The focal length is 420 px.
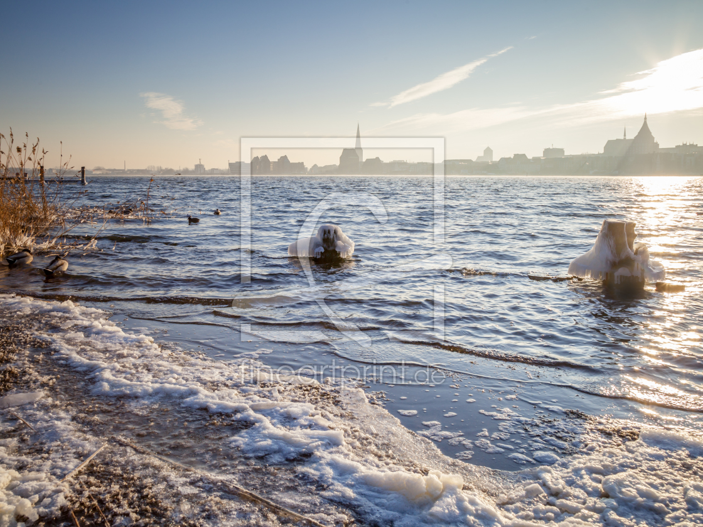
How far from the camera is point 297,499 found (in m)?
2.34

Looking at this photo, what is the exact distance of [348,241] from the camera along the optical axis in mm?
11321

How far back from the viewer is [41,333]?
476 cm

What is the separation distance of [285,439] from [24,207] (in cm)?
1035

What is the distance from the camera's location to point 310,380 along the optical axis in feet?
13.3

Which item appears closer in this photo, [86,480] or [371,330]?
[86,480]

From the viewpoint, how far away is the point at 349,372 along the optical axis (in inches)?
172

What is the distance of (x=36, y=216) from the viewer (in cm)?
1053

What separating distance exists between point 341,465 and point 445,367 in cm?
221

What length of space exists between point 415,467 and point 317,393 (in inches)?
49.4

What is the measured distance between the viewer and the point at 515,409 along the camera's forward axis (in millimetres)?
3703

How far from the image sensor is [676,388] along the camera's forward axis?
4.17 meters

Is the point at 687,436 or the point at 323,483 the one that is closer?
the point at 323,483

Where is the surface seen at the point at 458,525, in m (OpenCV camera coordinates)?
(0.57, 1.39, 2.23)

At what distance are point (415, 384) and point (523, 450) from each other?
125 centimetres

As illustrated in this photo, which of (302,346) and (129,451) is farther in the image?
(302,346)

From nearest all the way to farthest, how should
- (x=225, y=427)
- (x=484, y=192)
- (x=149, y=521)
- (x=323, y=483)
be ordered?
(x=149, y=521)
(x=323, y=483)
(x=225, y=427)
(x=484, y=192)

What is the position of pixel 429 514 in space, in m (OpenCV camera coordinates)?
(0.42, 1.37, 2.29)

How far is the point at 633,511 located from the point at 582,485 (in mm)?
274

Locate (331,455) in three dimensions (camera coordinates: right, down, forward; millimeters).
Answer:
(-132, 1277, 2777)

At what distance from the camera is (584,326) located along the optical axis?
6.07m

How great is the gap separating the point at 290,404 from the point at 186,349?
6.20ft

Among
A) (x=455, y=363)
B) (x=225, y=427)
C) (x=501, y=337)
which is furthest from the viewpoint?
(x=501, y=337)
